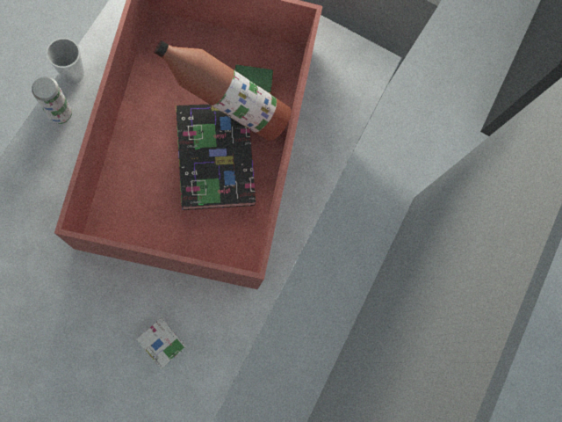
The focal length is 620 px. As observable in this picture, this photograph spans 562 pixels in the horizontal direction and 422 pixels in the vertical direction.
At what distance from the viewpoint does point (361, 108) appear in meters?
1.458

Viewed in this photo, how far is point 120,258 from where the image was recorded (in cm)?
130.2

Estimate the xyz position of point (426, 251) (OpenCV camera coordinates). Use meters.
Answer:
(0.394, 0.108, 1.670)

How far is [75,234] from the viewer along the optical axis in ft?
3.764

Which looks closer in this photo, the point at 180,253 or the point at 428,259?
the point at 180,253

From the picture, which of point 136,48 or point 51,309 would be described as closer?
point 51,309

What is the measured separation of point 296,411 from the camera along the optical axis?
80.44 inches

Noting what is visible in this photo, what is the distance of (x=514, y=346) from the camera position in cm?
91.5

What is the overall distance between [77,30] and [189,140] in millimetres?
1186

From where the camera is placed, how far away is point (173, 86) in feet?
4.645

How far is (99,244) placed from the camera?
1168 mm

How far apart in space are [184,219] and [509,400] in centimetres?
142.1

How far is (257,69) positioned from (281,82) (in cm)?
6.8

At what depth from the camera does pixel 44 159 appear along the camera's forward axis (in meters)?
1.346

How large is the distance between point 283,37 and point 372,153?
92.4 centimetres

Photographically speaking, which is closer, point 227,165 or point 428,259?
point 227,165

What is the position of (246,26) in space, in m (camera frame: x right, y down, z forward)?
(-0.081, -0.430, 1.441)
